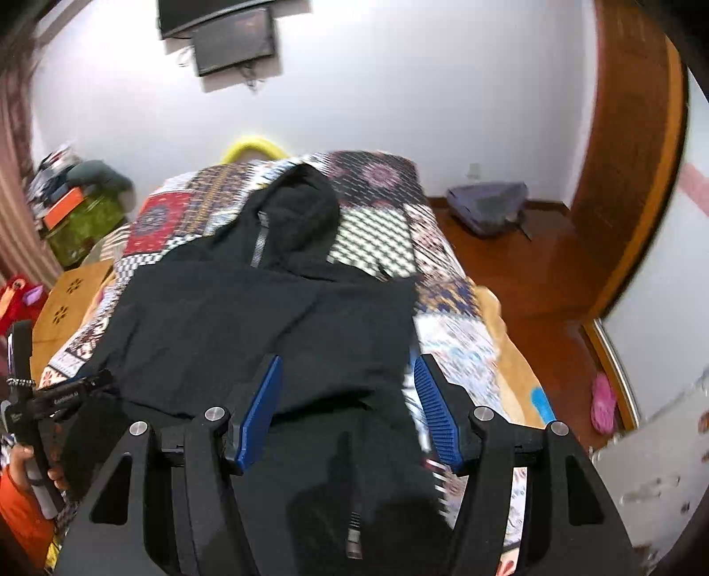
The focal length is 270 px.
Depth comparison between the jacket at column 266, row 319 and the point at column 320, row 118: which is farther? The point at column 320, row 118
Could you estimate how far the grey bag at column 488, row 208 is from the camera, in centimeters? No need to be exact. Approximately 121 cm
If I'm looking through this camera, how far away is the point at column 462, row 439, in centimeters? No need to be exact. Approximately 7 cm
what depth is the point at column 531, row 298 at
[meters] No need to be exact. Approximately 1.02 m
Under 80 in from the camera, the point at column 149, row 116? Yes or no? Yes
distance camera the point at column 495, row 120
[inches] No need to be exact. Approximately 45 in
